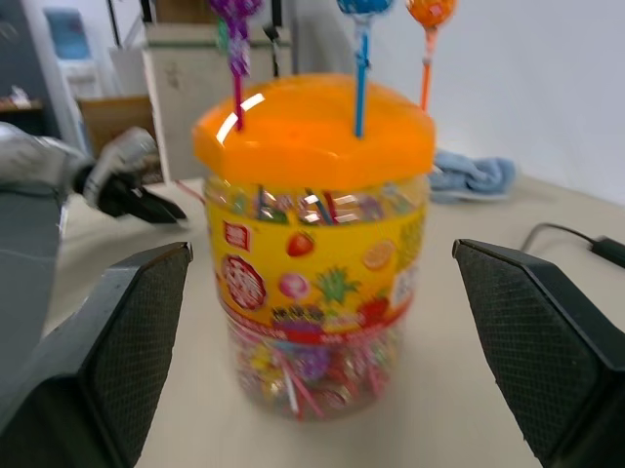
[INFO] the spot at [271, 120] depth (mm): 181
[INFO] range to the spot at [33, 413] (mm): 51
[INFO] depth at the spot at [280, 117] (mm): 182
